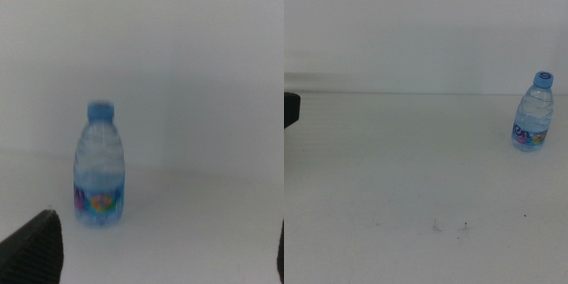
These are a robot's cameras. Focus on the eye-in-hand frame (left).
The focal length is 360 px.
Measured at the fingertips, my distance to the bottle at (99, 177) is 32.6 cm.
